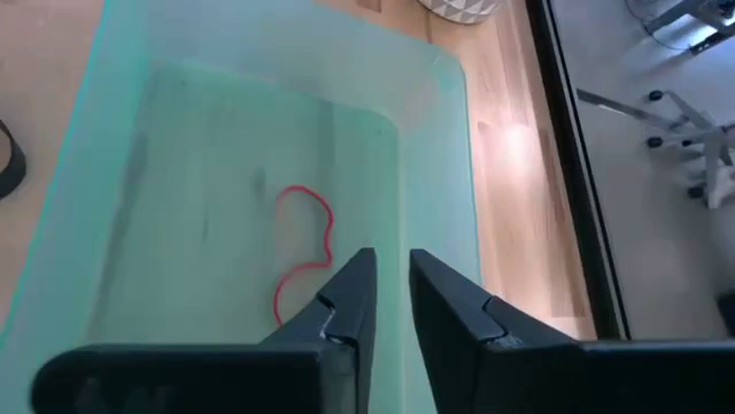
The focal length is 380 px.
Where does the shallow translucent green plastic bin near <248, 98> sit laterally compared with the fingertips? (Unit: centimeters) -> left by 8.5cm
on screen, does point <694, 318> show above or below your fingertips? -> below
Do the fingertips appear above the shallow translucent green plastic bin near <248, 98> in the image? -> no
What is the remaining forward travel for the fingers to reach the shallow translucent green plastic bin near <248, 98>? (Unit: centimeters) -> 15.0cm
